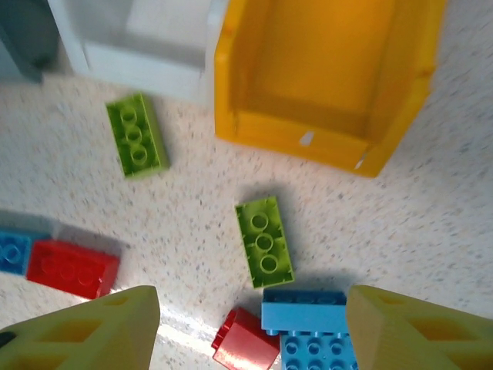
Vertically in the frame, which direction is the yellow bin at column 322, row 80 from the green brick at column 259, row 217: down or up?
Up.
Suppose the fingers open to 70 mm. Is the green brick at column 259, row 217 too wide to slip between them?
No.
